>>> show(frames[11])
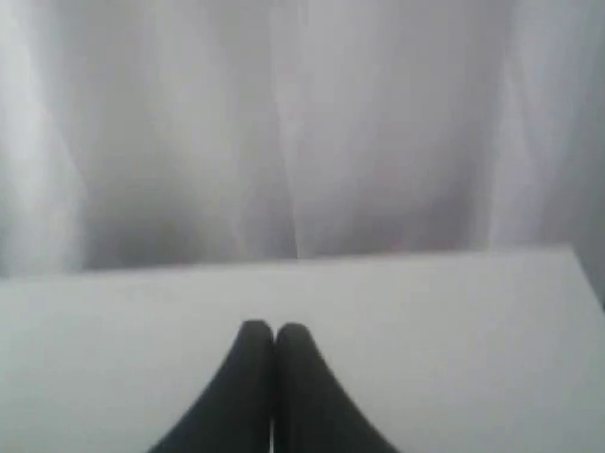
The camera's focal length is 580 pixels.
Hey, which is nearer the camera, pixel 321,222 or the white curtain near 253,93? The white curtain near 253,93.
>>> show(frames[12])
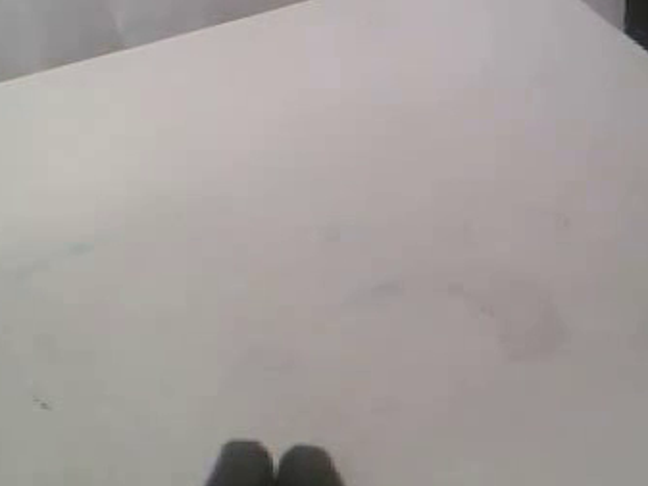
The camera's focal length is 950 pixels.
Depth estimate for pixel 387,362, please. Roughly 0.376 metres.
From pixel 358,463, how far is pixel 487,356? Roughly 0.070 metres.
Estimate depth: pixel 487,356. Roughly 0.369 metres.
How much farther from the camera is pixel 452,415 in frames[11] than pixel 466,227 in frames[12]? 0.093 metres.
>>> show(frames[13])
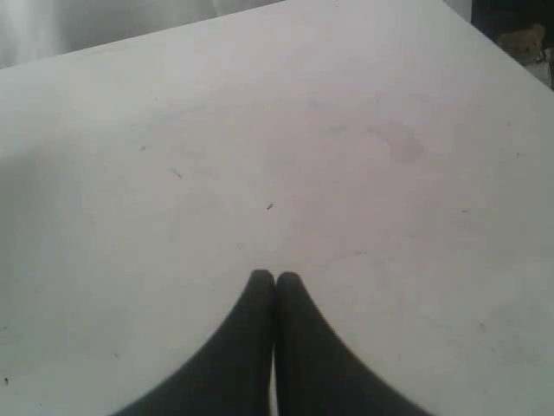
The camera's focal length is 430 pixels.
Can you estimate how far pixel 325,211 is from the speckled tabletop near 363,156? Roughly 0.068 metres.
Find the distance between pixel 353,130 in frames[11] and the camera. Roughly 0.650 metres.
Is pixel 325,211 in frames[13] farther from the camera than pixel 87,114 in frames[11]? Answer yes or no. No.
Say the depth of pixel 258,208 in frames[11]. Roughly 0.711 metres.
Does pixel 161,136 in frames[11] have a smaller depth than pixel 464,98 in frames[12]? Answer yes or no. No.
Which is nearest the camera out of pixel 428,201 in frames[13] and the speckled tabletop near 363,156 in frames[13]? Pixel 428,201 in frames[13].
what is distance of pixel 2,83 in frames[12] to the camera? Roughly 0.682 metres.
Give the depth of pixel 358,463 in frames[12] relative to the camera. Roughly 0.336 metres.
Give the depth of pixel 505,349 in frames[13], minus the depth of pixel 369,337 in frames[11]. -0.363 metres.
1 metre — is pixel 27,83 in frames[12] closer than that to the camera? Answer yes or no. Yes.
